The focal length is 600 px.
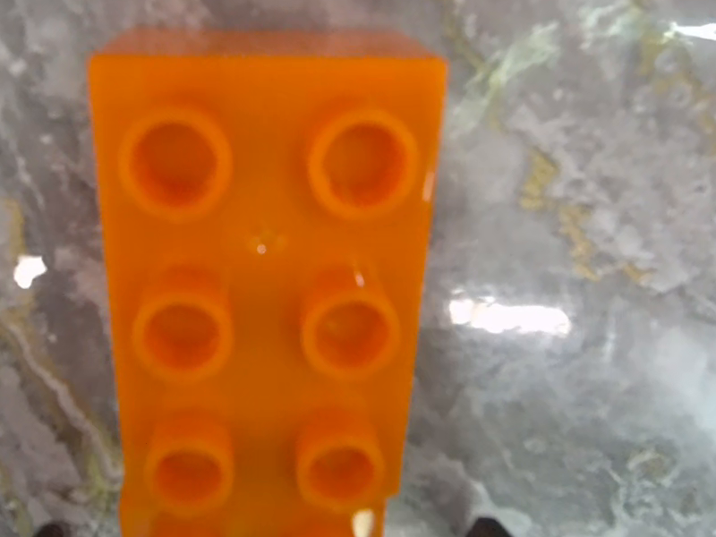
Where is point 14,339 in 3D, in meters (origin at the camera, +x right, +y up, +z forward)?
(-0.048, -0.009, 0.078)

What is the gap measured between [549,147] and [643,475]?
5.7cm

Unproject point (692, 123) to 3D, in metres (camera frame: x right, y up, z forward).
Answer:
(0.041, 0.018, 0.082)

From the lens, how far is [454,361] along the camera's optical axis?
92 mm

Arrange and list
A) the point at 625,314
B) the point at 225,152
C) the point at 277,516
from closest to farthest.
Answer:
1. the point at 225,152
2. the point at 277,516
3. the point at 625,314

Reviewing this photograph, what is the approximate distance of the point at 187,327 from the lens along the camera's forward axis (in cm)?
5.8

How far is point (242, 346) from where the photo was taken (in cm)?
6.0

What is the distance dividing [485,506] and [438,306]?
0.122 feet

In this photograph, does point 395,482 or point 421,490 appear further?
point 421,490

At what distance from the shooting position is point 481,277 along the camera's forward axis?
0.087 metres

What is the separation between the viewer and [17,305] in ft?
0.251

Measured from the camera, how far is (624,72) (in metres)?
0.077

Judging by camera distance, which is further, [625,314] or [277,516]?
[625,314]

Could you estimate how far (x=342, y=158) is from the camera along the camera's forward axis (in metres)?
0.054

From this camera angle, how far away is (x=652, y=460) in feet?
0.350

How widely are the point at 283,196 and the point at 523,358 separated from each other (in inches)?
2.07

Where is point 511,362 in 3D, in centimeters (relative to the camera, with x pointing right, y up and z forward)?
(2.2, -1.2, 9.4)

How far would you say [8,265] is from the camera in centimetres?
7.4

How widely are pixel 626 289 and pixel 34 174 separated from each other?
81 mm

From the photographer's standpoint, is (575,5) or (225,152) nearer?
(225,152)

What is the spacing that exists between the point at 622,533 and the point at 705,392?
0.092ft

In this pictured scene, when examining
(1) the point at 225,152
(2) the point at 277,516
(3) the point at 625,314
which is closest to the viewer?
(1) the point at 225,152

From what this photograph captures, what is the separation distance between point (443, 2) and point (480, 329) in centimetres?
4.3
